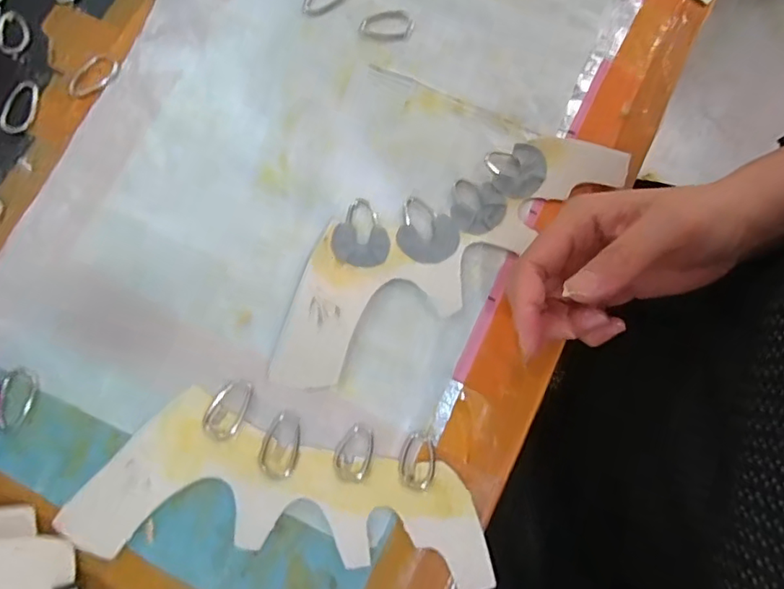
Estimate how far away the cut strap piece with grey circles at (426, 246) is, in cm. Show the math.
Edge pixels: (268, 367), (628, 155)
Physical size ≈ 24.5 cm
Apparent size = √((628 - 268)² + (367 - 155)²) = 418 px
Focal length ≈ 560 px
Depth = focal length · physical size / apparent size = 560 · 24.5 / 418 = 32.8 cm
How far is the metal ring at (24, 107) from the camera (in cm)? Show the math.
Edge pixels: (36, 82), (5, 133)
Physical size ≈ 3.7 cm
Apparent size = √((36 - 5)² + (133 - 82)²) = 60 px
Depth = focal length · physical size / apparent size = 560 · 3.7 / 60 = 34.5 cm
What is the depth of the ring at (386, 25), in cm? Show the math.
Edge pixels: (358, 28), (413, 24)
Physical size ≈ 3.6 cm
Apparent size = √((413 - 358)² + (28 - 24)²) = 55 px
Depth = focal length · physical size / apparent size = 560 · 3.6 / 55 = 36.7 cm
